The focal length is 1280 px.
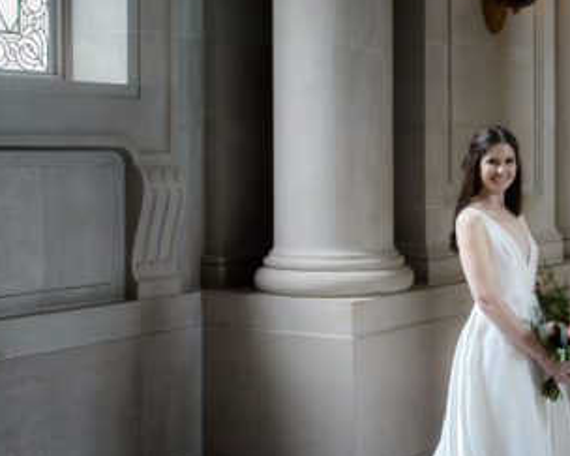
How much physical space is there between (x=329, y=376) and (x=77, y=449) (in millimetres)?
1300

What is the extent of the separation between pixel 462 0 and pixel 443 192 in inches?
46.0

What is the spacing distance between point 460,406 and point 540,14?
4.21 meters

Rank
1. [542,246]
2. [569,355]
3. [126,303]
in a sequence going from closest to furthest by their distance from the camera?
[569,355] < [126,303] < [542,246]

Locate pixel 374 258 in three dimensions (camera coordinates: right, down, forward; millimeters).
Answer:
(469, 158, 6737)

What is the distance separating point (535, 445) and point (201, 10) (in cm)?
310

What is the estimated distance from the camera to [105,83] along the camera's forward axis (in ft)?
21.0

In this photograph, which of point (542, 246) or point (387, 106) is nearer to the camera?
point (387, 106)

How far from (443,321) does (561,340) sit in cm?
196

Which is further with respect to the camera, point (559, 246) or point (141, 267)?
point (559, 246)

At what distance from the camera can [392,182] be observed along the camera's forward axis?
23.7ft

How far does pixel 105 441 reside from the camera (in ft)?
20.7

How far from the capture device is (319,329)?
255 inches

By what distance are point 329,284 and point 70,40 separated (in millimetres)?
1813

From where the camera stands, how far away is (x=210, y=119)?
7.01 metres

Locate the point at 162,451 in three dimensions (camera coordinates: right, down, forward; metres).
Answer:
(-0.64, 1.16, 6.64)

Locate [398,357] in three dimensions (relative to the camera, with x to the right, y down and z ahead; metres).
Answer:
(0.60, 0.68, 6.74)

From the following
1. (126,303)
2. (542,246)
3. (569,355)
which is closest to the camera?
(569,355)

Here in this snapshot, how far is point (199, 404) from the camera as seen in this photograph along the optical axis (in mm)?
6891

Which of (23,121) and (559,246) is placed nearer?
(23,121)

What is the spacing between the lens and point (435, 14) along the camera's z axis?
7.46 m

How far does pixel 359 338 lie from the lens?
641 cm

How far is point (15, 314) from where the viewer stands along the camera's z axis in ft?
19.3
